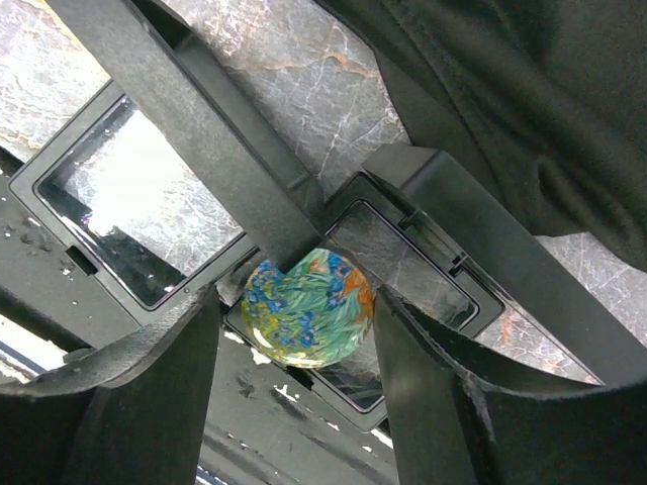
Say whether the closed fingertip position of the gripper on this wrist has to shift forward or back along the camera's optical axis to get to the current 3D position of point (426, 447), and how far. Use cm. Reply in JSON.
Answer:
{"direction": "back", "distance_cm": 6.1}

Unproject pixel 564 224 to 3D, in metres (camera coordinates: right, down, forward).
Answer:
(0.076, -0.006, 0.141)

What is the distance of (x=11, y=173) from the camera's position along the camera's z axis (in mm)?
147

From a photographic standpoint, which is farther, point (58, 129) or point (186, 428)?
point (58, 129)

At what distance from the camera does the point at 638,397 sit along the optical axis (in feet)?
0.127

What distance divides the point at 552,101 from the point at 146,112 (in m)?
0.111

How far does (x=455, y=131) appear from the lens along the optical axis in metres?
0.134

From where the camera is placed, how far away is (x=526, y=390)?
63 millimetres

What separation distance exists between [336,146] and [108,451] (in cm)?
11.0

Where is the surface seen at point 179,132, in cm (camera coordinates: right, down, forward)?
(-2.5, -1.9, 7.3)

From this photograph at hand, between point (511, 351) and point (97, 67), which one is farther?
point (511, 351)

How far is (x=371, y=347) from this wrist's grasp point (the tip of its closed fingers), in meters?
0.038

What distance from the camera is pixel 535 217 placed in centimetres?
13.7

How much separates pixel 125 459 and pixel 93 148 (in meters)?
0.111

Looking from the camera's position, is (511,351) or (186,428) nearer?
(186,428)

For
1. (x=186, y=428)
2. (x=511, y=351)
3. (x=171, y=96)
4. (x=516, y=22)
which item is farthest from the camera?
(x=511, y=351)

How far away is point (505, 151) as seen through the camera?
0.132 meters

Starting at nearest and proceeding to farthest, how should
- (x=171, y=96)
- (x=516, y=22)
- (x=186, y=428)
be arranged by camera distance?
(x=171, y=96) < (x=186, y=428) < (x=516, y=22)

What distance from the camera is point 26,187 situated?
0.459 feet

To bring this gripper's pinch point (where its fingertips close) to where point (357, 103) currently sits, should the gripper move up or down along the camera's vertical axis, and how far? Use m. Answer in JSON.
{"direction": "up", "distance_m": 0.062}

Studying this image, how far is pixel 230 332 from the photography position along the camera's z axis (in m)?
0.162

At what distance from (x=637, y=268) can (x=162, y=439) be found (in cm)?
15.4

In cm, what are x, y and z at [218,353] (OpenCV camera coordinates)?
(-4.0, 4.2, 16.4)

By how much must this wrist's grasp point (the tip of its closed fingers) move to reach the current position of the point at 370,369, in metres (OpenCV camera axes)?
(0.027, 0.031, 0.017)

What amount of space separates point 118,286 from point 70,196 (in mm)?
36

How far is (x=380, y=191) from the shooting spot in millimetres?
139
